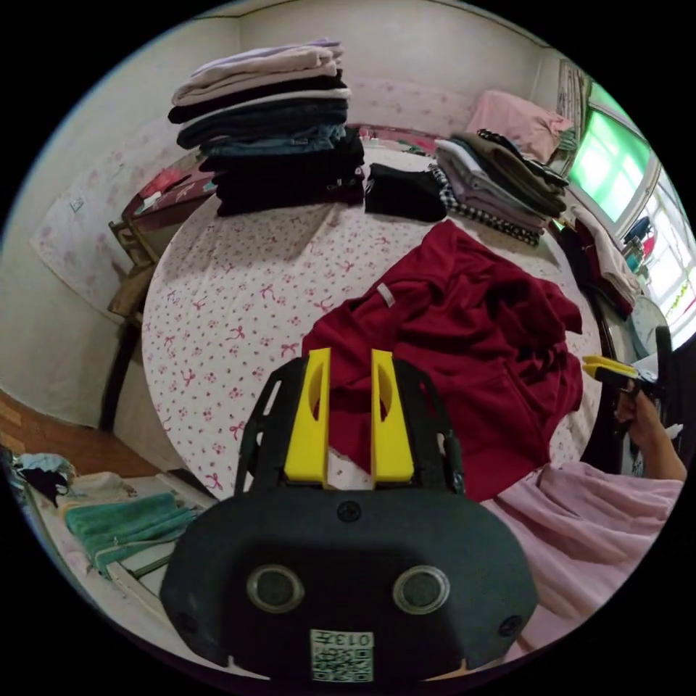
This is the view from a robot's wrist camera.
Q1. Tell me the distance between the camera and point (249,350). Report lengths in mm. No need to be exact. Just the number.
A1. 241

Q2. What's the camera's distance to point (467,311) in mm? No need to be exact. Just the number.
A2. 246

Q3. From the camera's point of view, which is nearer: point (228,245) or point (191,373)?
A3. point (191,373)

Q4. Which is nearest the camera out of point (499,357) and point (235,223)?
A4. point (499,357)

Q5. what is distance of point (311,220) to the camera
Report lengths in mm. No need to be exact. Just the number.
A5. 343

